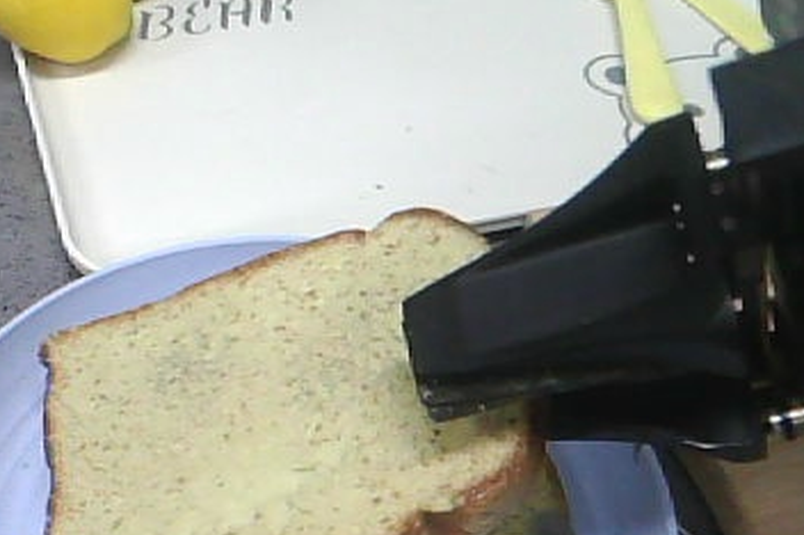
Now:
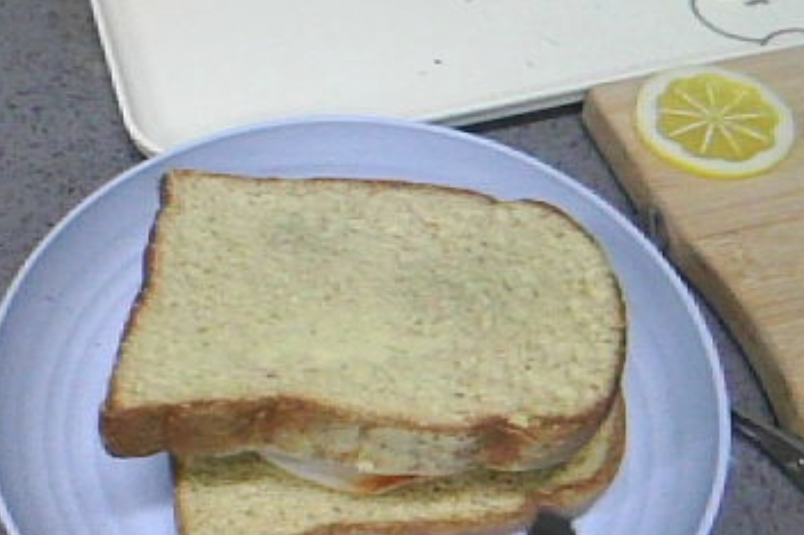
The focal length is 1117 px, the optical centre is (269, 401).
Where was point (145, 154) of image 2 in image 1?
[81, 272]
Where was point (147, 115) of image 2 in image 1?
[86, 234]
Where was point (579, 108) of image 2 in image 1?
[516, 231]
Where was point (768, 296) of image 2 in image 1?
hidden
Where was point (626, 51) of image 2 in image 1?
[563, 179]
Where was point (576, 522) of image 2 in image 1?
out of view
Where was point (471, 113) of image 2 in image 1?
hidden
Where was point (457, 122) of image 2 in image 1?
hidden
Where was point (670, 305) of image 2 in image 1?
hidden
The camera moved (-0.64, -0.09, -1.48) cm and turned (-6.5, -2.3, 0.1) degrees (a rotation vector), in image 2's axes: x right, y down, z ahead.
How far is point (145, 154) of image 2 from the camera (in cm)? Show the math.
Match in image 1: (81, 272)
Lens distortion: small
Without the rotation = (81, 272) rotated by (6.5, 2.3, -0.1) degrees = (123, 143)
Parallax in x = 123 - 145 = -22 px
Pixels from centre = 123 - 269 = -146 px
Depth = (focal length × move right - pixels from centre × move ahead) / parallax = (1117 × (-0.64) - (-146) × (-1.48)) / (-22) = (-714.88 - 216.08) / (-22) = -930.96 / (-22) = 42.3 cm
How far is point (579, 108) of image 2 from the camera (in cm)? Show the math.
Match in image 1: (516, 231)
Lens distortion: small
Without the rotation = (516, 231) rotated by (6.5, 2.3, -0.1) degrees = (570, 96)
Parallax in y = 96 - 108 = -12 px
Pixels from centre = 96 - 401 = -305 px
Depth = (focal length × move down - pixels from centre × move ahead) / parallax = (1117 × (-0.09) - (-305) × (-1.48)) / (-12) = (-100.53 - 451.4) / (-12) = -551.93 / (-12) = 46.0 cm
